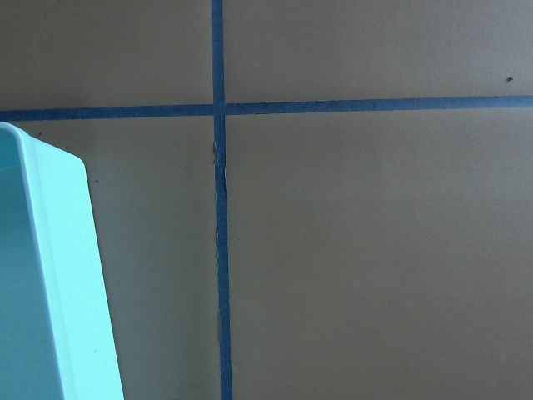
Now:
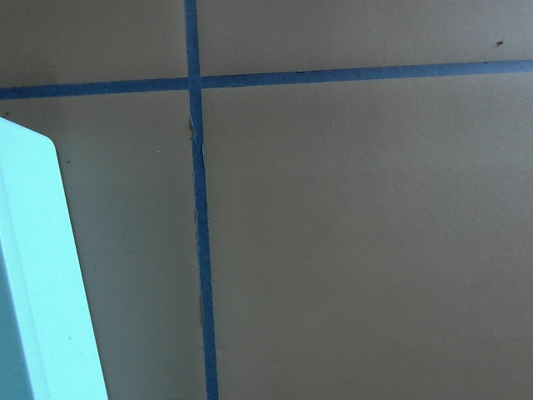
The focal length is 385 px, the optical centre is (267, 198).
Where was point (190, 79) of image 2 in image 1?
[215, 106]
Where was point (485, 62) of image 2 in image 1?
[496, 96]
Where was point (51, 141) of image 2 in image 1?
[81, 161]
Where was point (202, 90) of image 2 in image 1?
[226, 116]
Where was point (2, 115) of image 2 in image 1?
[36, 135]
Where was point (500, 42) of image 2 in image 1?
[510, 79]
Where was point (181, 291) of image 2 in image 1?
[200, 307]
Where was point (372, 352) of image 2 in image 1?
[382, 371]
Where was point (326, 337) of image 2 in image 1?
[338, 356]
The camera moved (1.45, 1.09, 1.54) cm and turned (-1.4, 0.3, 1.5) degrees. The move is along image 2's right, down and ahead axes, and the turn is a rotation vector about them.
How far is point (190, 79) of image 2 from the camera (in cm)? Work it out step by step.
In image 1: (215, 106)
Lens distortion: small
Without the rotation = (215, 106) rotated by (1.4, -0.3, -1.5) degrees = (210, 97)
Parallax in x = 210 - 190 = 20 px
Pixels from centre = 210 - 267 = -57 px
Depth = (focal length * move right - pixels from centre * move ahead) / parallax = (385 * 1.45 - (-57) * 1.54) / 20 = (558.25 - (-87.78)) / 20 = 646.03 / 20 = 32.3 cm
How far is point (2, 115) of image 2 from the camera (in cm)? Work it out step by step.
In image 1: (36, 135)
Lens distortion: small
Without the rotation = (36, 135) rotated by (1.4, -0.3, -1.5) degrees = (31, 131)
Parallax in x = 31 - 2 = 29 px
Pixels from centre = 31 - 267 = -236 px
Depth = (focal length * move right - pixels from centre * move ahead) / parallax = (385 * 1.45 - (-236) * 1.54) / 29 = (558.25 - (-363.44)) / 29 = 921.69 / 29 = 31.8 cm
